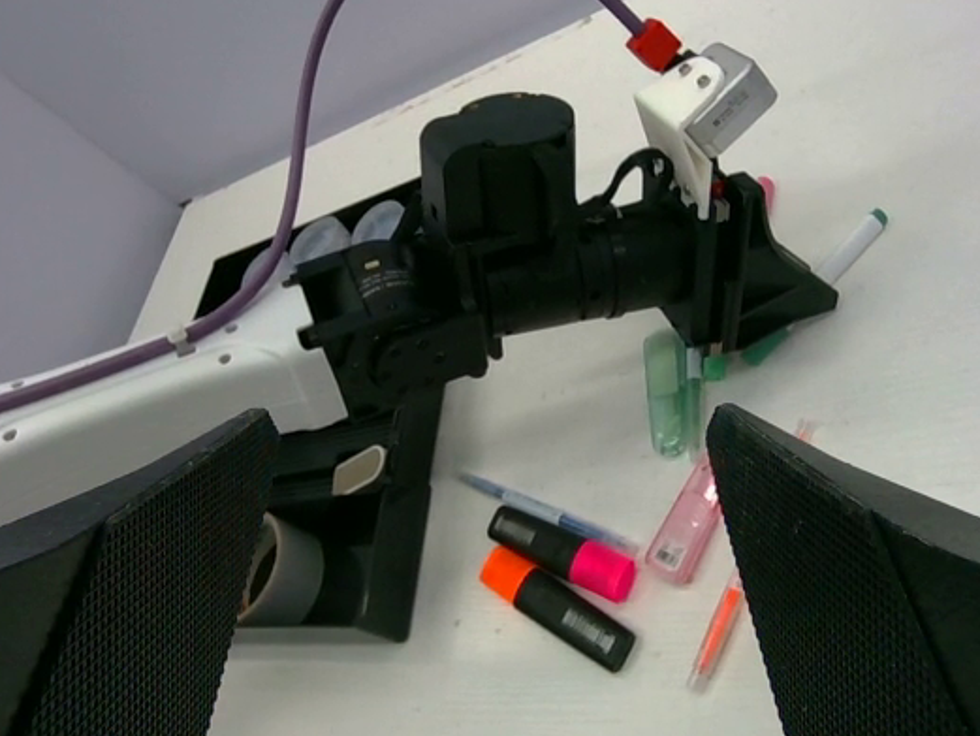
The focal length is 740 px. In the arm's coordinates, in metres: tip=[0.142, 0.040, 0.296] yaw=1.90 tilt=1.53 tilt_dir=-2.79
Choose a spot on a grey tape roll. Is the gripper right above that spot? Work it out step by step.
Grey tape roll: at (284, 578)
Where the gripper would land: (842, 669)
Gap right in the image: about -0.345 m
Gap up in the image: about 0.092 m
Image right, in the arm's axes = (cos(yaw), sin(yaw)) = (cos(1.90), sin(1.90)) = (-0.323, 0.946)
Image up, in the arm's axes = (-sin(yaw), cos(yaw)) = (-0.946, -0.323)
Move = gap right * image right + gap up * image up = -0.345 * (-0.323, 0.946) + 0.092 * (-0.946, -0.323) = (0.024, -0.356) m
New position = tip + move = (0.142, 0.040) + (0.024, -0.356) = (0.166, -0.316) m
Length of the move = sqrt(0.024^2 + (-0.356)^2) = 0.357 m
Lined up (within 0.02 m)? 0.357 >= 0.02, so no
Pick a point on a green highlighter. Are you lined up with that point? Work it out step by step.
Green highlighter: at (674, 366)
Where the gripper would land: (842, 669)
Gap right in the image: about -0.051 m
Gap up in the image: about 0.181 m
Image right, in the arm's axes = (cos(yaw), sin(yaw)) = (cos(1.90), sin(1.90)) = (-0.323, 0.946)
Image up, in the arm's axes = (-sin(yaw), cos(yaw)) = (-0.946, -0.323)
Move = gap right * image right + gap up * image up = -0.051 * (-0.323, 0.946) + 0.181 * (-0.946, -0.323) = (-0.155, -0.107) m
New position = tip + move = (0.142, 0.040) + (-0.155, -0.107) = (-0.013, -0.067) m
Length of the move = sqrt((-0.155)^2 + (-0.107)^2) = 0.188 m
Lined up (within 0.02 m)? 0.188 >= 0.02, so no
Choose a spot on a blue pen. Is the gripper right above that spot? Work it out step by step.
Blue pen: at (490, 488)
Where the gripper would land: (842, 669)
Gap right in the image: about -0.194 m
Gap up in the image: about 0.136 m
Image right, in the arm's axes = (cos(yaw), sin(yaw)) = (cos(1.90), sin(1.90)) = (-0.323, 0.946)
Image up, in the arm's axes = (-sin(yaw), cos(yaw)) = (-0.946, -0.323)
Move = gap right * image right + gap up * image up = -0.194 * (-0.323, 0.946) + 0.136 * (-0.946, -0.323) = (-0.066, -0.227) m
New position = tip + move = (0.142, 0.040) + (-0.066, -0.227) = (0.076, -0.187) m
Length of the move = sqrt((-0.066)^2 + (-0.227)^2) = 0.236 m
Lined up (within 0.02 m)? 0.236 >= 0.02, so no
